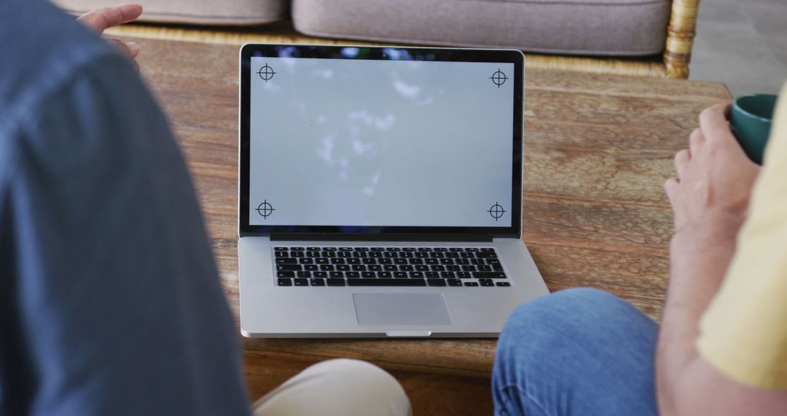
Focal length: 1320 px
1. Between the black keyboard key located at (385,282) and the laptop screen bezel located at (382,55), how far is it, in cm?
~31.0 cm
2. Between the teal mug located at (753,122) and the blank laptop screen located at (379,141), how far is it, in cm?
~48.4 cm
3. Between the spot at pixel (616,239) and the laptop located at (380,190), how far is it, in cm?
~31.2 cm
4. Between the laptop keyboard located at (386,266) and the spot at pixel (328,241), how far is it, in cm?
~9.3 cm
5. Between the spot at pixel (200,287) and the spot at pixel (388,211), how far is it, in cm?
~71.5 cm
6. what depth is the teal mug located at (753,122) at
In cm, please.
141.8 cm, roughly.
